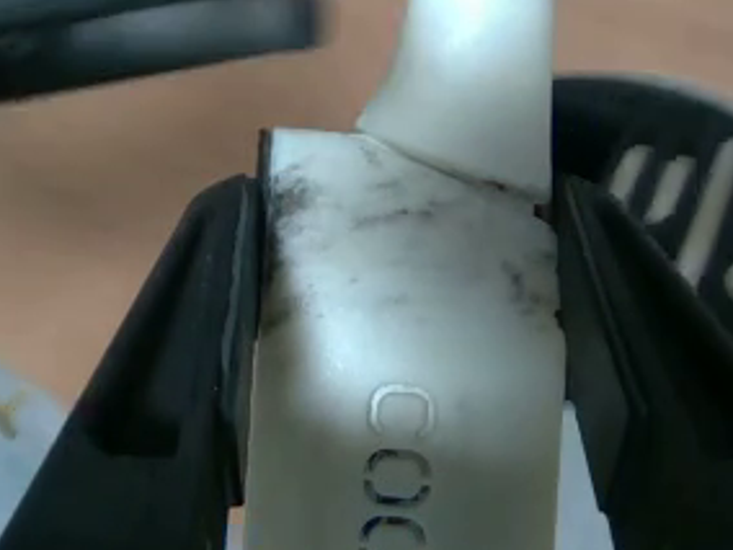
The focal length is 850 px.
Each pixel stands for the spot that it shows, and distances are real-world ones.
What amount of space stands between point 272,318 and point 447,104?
0.136 ft

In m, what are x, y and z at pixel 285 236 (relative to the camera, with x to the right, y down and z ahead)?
(-0.012, -0.006, 0.124)

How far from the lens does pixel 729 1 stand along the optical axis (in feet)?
2.156

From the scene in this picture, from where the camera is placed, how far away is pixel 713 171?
0.287m

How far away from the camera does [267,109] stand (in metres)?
0.635

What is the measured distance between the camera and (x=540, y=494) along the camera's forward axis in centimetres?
12.0

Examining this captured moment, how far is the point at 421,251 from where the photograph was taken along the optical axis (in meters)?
0.122

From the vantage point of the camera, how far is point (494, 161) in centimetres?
12.6

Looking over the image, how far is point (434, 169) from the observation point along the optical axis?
12.7 centimetres

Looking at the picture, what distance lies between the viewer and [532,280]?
0.402 ft

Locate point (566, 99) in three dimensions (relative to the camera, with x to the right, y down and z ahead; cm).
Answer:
(7.3, -6.4, 30.7)

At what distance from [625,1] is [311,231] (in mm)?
625

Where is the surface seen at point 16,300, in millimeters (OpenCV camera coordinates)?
(-225, 17, 536)

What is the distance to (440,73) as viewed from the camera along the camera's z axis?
5.02 inches
